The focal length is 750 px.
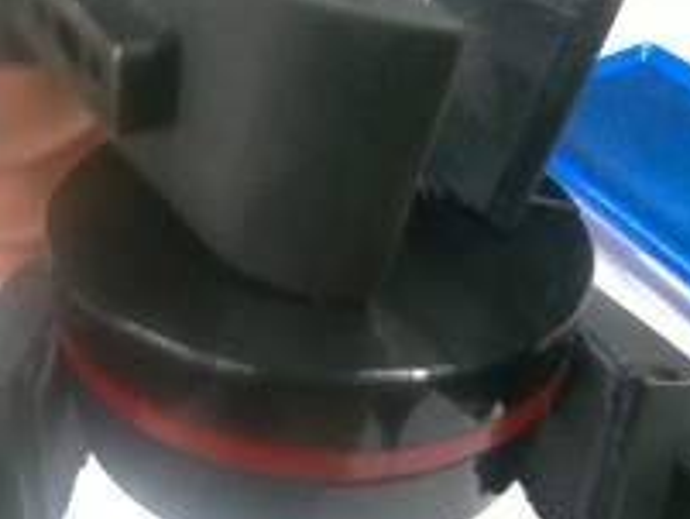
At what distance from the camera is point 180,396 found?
0.208 ft

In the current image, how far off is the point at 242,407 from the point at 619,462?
0.04 m

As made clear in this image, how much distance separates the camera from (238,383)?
6.1 cm

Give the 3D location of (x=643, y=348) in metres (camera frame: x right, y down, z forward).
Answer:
(0.030, 0.009, 0.083)

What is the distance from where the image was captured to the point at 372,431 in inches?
2.59

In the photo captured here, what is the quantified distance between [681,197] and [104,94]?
21.9 cm

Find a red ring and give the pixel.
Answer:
(324,462)

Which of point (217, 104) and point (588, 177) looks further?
point (588, 177)

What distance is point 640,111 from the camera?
0.907 feet

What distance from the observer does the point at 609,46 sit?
0.34 m

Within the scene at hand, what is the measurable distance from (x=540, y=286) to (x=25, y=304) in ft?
0.18

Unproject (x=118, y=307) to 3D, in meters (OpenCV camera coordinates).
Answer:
(-0.020, 0.004, 0.064)

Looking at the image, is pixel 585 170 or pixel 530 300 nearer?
pixel 530 300

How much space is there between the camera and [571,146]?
26.1cm

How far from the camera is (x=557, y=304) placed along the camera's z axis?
2.98 inches

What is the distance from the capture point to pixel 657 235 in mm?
231

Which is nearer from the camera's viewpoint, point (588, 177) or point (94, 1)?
point (94, 1)

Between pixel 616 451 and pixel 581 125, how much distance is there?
0.685 ft
